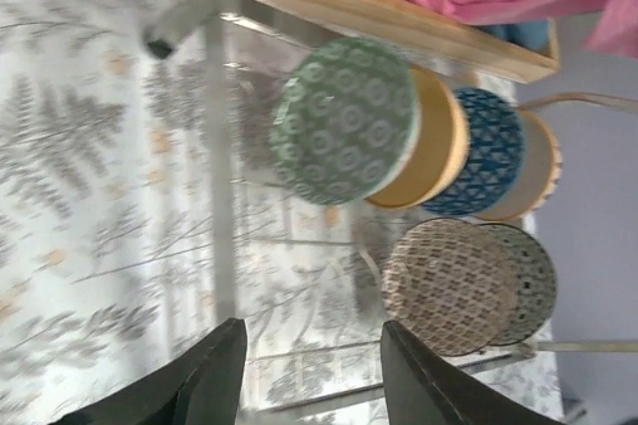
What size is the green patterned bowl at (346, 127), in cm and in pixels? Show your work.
True size ~ 11.7 cm
Opposite edges: (314, 202), (379, 44)
Apparent size = sqrt((379 - 314)**2 + (202 - 44)**2) = 171 px
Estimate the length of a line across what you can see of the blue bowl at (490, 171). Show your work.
True size ~ 10.8 cm
Opposite edges: (463, 215), (497, 95)
Apparent size = sqrt((497 - 463)**2 + (215 - 95)**2) = 125 px
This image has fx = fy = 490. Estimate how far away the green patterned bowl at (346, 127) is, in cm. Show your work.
Depth = focal length * true size / apparent size = 490 * 11.7 / 171 = 33.5 cm
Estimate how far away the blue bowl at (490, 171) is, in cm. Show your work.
Depth = focal length * true size / apparent size = 490 * 10.8 / 125 = 42.3 cm
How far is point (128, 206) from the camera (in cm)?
33.3
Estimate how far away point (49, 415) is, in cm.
28.9
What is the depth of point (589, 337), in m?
0.750
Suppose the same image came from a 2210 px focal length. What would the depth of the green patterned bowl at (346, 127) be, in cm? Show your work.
Depth = focal length * true size / apparent size = 2210 * 11.7 / 171 = 151.2 cm
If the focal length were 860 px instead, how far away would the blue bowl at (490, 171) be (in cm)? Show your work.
Depth = focal length * true size / apparent size = 860 * 10.8 / 125 = 74.3 cm
